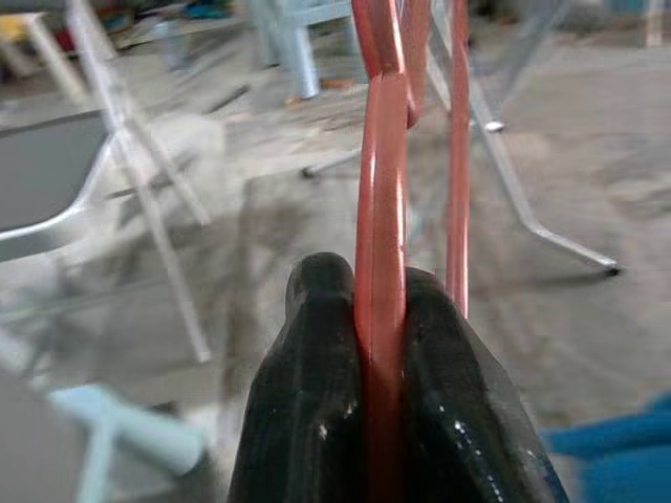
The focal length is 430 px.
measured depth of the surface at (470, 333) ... 6.5 centimeters
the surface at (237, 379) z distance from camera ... 86.0 centimeters
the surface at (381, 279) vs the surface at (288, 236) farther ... The surface at (288, 236)
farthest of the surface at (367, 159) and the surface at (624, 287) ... The surface at (624, 287)
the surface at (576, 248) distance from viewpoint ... 86.0 centimeters
